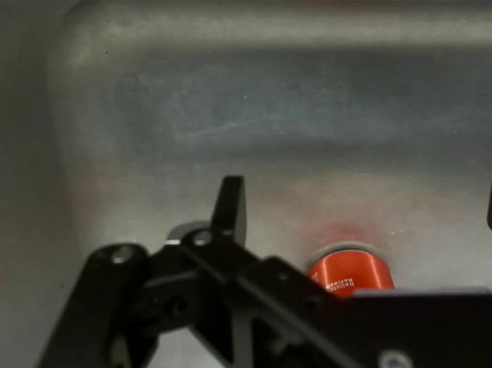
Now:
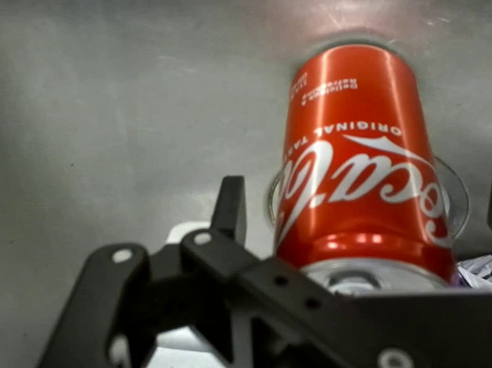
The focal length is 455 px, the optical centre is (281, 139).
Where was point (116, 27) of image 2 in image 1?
hidden
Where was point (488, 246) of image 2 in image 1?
out of view
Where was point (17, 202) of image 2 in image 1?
out of view
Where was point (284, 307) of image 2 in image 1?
on the gripper
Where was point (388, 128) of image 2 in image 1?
hidden
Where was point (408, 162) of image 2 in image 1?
hidden
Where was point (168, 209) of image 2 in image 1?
out of view
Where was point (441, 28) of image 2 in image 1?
[398, 235]
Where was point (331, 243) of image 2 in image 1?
out of view
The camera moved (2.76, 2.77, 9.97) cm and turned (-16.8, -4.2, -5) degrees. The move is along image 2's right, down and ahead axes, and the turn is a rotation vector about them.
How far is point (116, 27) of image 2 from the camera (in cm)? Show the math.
Match in image 1: hidden, so can't triangulate
Depth by eye ≈ 19.0 cm
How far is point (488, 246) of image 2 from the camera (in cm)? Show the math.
Match in image 1: out of view, so can't triangulate
Depth by eye ≈ 26.9 cm
